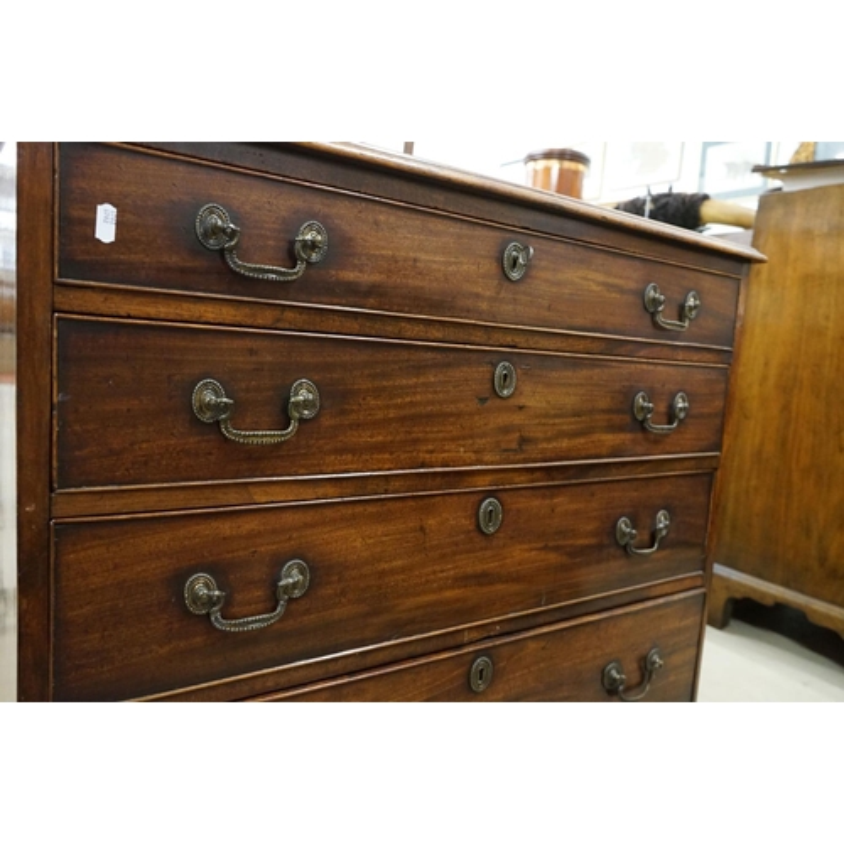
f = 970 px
Please report the distance between the lens and the mahogany chest of drawers near 358,427. Report lengths in m. 1.020 m.
I want to know how far the drawer front near 363,255 is from the camera. Report lengths in m. 0.997 m.
How long is the brass ornament near 228,242, as best you can tell (m)? 0.123 m.
Find the depth of the brass ornament near 228,242. Report lengths in m. 0.913 m.
